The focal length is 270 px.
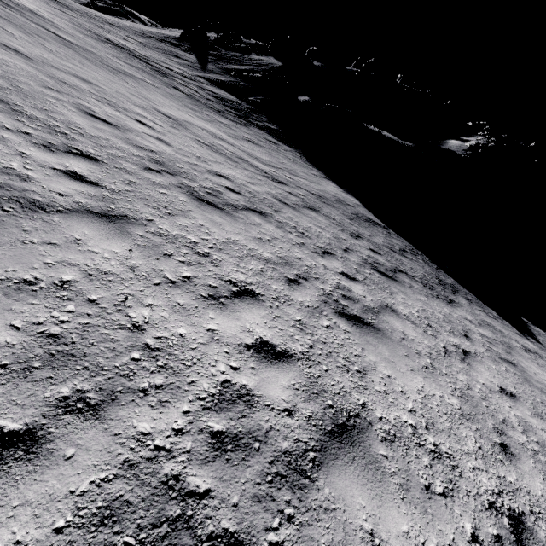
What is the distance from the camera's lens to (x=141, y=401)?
215 cm

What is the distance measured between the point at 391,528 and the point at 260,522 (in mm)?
1242

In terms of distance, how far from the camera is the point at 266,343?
3.42 meters

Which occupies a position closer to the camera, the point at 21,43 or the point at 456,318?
the point at 456,318

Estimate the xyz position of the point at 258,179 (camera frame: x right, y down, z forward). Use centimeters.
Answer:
(-56, -370, 1081)

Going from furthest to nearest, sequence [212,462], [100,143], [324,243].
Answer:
[324,243] > [100,143] > [212,462]

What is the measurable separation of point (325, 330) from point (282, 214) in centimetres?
501

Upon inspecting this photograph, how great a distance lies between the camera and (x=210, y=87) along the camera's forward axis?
23.9 metres

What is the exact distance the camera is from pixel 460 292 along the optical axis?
38.9ft

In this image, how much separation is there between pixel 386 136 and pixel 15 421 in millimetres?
29078

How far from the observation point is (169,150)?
8039mm

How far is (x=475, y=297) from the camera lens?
12.2 m

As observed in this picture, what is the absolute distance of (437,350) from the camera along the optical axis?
5887mm

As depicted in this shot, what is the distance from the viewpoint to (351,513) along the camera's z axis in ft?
7.40

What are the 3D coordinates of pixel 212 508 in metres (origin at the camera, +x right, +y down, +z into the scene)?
(-0.40, 1.58, 1.83)

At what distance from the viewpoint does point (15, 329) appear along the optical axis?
2117 mm

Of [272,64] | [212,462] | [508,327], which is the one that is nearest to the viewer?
[212,462]

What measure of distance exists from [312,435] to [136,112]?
11465 mm

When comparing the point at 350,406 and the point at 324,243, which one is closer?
the point at 350,406

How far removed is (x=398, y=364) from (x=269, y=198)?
21.7ft

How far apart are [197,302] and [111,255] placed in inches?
46.4

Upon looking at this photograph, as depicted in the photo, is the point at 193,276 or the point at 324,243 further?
the point at 324,243

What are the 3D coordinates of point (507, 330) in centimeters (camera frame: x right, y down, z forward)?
(909, 223, 1059)
